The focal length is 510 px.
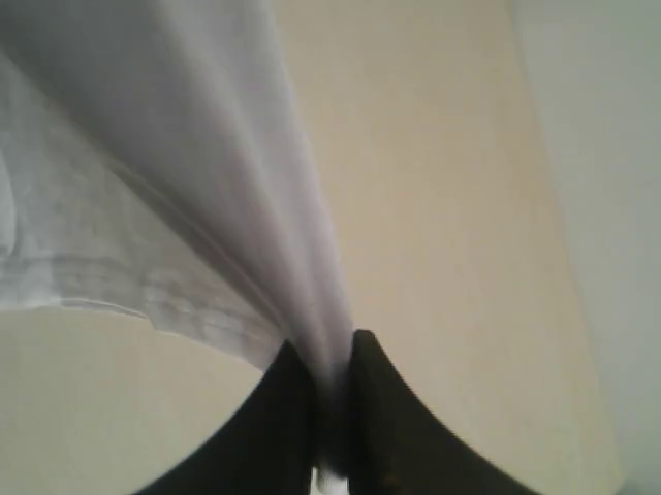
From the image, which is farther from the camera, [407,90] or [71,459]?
[407,90]

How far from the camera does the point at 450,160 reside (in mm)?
397

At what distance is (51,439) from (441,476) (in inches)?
11.11

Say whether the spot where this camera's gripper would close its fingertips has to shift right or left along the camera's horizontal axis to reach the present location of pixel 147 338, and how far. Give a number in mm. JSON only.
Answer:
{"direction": "left", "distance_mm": 105}

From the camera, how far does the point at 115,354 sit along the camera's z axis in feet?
0.952

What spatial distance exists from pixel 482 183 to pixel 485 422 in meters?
0.200

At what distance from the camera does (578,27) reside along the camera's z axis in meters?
0.356

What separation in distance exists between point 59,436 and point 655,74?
41.1cm

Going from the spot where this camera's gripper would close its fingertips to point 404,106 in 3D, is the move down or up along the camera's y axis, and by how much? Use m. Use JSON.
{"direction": "up", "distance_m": 0.121}

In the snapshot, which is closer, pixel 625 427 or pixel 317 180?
pixel 317 180

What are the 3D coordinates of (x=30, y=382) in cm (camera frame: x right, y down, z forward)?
(-15.8, 8.2, 27.3)

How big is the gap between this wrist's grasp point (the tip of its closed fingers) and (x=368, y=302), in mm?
251

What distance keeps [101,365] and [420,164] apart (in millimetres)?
252

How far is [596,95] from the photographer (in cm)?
36.3

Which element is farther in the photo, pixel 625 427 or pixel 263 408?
pixel 625 427

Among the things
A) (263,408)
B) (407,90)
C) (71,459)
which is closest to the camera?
(263,408)

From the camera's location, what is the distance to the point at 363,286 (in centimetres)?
36.6

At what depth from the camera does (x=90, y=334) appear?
28.4 cm

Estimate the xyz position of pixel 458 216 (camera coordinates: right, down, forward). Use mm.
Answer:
(102, -10, 404)

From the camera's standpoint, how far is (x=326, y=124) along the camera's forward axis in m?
0.346

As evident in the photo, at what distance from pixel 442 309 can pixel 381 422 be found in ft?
1.097

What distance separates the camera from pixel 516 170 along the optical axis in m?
0.429

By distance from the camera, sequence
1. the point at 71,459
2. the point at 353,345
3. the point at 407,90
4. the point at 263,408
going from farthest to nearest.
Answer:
1. the point at 407,90
2. the point at 71,459
3. the point at 353,345
4. the point at 263,408

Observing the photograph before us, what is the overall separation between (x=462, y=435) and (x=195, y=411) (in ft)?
0.735

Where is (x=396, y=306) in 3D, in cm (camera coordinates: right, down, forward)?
(5.0, 5.9, 38.0)

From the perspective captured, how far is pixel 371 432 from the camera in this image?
7.6 centimetres

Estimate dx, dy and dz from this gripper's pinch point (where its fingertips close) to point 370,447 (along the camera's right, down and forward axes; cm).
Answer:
(0.6, -0.1, -4.7)
